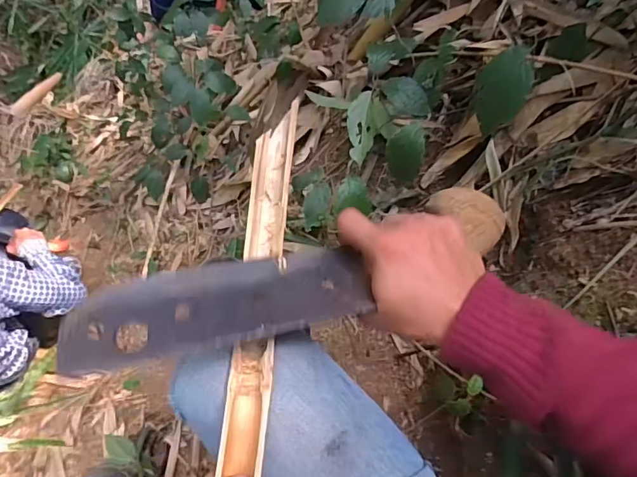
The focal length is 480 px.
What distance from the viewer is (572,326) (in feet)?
1.043

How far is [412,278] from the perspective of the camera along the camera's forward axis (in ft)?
1.091

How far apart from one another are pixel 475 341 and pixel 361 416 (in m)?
0.112

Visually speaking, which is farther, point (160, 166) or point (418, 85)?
point (160, 166)

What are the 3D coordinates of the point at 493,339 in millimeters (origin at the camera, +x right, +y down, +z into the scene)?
(116, 67, 316)

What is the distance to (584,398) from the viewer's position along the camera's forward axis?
292 millimetres

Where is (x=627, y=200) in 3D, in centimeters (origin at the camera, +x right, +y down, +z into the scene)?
(34.4, -4.3, 53.1)

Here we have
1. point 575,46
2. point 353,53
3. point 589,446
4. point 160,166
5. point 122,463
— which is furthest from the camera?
point 160,166

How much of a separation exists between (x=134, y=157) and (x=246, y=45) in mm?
733

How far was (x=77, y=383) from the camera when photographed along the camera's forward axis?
144.9cm

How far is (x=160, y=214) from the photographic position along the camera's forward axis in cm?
151.9

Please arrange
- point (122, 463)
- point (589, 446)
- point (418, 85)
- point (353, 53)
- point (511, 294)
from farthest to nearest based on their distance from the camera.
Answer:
point (353, 53), point (122, 463), point (418, 85), point (511, 294), point (589, 446)

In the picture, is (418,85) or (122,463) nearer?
(418,85)

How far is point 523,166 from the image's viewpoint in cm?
66.1

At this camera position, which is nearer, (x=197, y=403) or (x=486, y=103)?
(x=197, y=403)

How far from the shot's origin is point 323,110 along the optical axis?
1.074 meters

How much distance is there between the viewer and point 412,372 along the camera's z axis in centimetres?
74.9

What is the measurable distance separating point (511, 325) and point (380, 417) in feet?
0.440

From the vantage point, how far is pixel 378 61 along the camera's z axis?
79.4 cm

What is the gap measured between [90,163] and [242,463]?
89.66 inches

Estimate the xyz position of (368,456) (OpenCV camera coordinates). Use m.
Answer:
(0.038, 0.162, 0.356)

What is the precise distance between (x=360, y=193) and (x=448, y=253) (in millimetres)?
470

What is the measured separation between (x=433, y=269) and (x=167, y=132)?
4.751 ft
